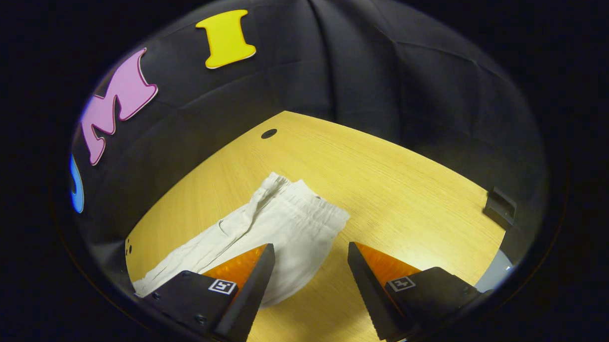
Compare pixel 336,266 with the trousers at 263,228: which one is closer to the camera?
pixel 336,266
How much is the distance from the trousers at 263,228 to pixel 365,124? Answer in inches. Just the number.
22.8
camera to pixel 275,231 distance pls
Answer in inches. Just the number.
8.0
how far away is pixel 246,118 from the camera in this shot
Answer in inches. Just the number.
20.5
